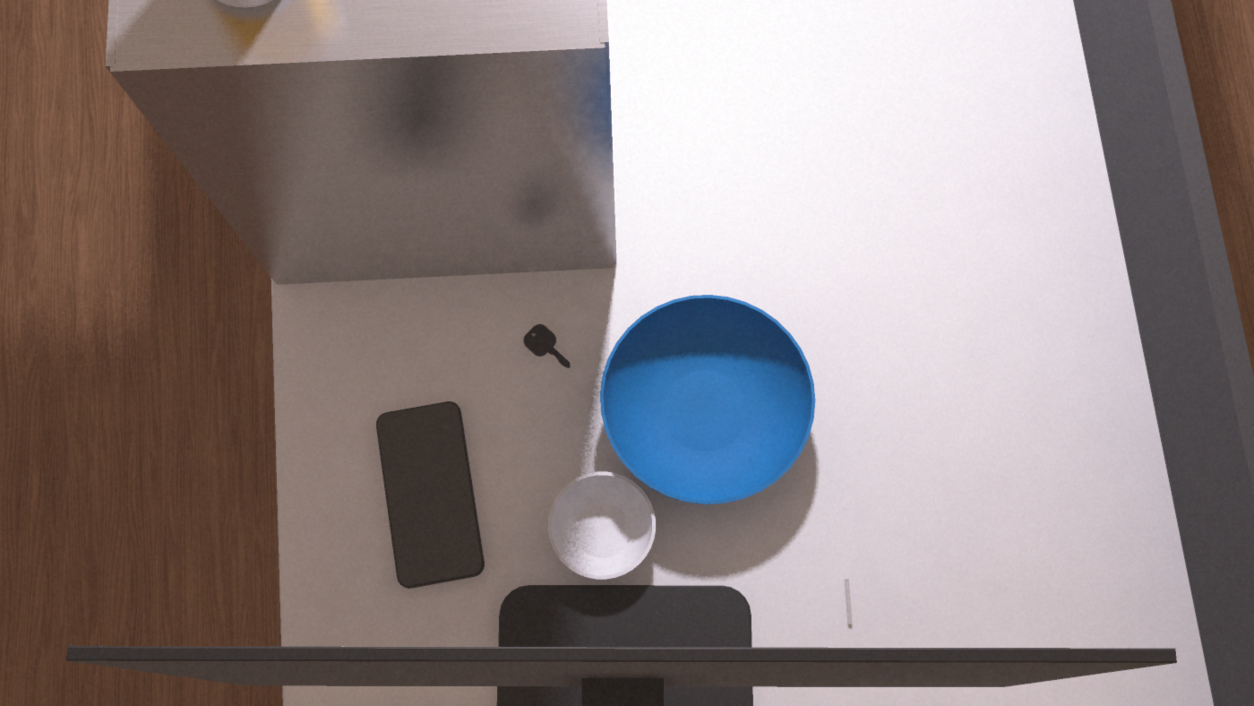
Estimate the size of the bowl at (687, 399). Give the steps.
Actual span ≈ 18.9 cm
Endpoints: (600, 399), (814, 399)
Span in the image = 814 - 600 = 214 px
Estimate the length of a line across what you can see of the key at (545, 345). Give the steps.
Actual span ≈ 4.9 cm
Endpoints: (530, 330), (567, 367)
Span in the image = √((567 - 530)² + (367 - 330)²) = 52 px
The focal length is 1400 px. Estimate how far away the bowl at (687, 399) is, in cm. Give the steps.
Depth = focal length · actual span / span in the image = 1400 · 18.9 / 214 = 123.6 cm
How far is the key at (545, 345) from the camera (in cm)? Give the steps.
Depth = focal length · actual span / span in the image = 1400 · 4.9 / 52 = 131.9 cm
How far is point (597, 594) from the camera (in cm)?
122.3
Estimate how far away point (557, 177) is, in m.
1.097
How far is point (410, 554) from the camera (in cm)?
123.5
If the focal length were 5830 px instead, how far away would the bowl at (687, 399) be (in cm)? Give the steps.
Depth = focal length · actual span / span in the image = 5830 · 18.9 / 214 = 514.9 cm
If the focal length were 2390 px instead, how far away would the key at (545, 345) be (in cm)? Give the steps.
Depth = focal length · actual span / span in the image = 2390 · 4.9 / 52 = 225.2 cm
